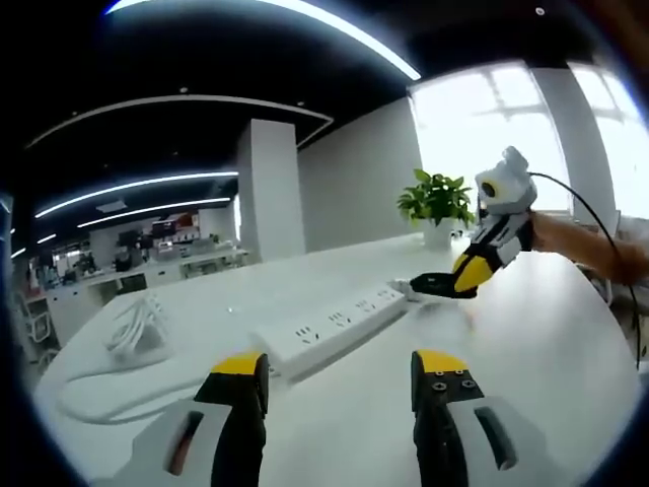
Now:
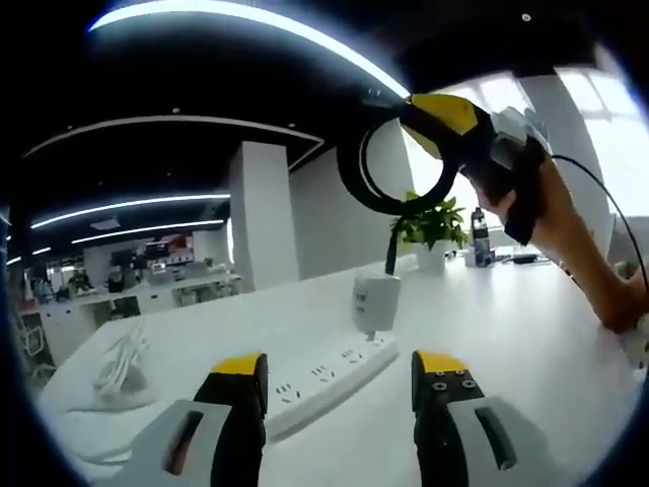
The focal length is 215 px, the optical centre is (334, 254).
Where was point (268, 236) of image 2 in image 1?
[275, 212]
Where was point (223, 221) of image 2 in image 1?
[230, 199]
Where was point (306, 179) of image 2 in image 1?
[315, 156]
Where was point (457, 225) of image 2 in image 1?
[464, 204]
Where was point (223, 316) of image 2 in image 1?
[233, 285]
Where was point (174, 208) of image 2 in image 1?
[181, 186]
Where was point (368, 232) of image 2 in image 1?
[375, 208]
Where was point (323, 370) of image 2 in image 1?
[335, 323]
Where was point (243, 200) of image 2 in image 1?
[251, 177]
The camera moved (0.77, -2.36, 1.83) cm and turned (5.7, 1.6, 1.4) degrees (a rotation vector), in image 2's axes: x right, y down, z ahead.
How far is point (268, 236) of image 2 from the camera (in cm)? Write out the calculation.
Same point in image 1: (275, 212)
Lens distortion: small
Corrected for the turn = (275, 212) rotated by (-5.7, -1.6, -1.4) degrees = (269, 235)
Shift in x = 269 - 268 = 1 px, too small to triangulate
Depth ≈ 286.4 cm
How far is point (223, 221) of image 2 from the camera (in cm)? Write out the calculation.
Same point in image 1: (230, 199)
Lens distortion: too large to triangulate
Depth ≈ 456.7 cm
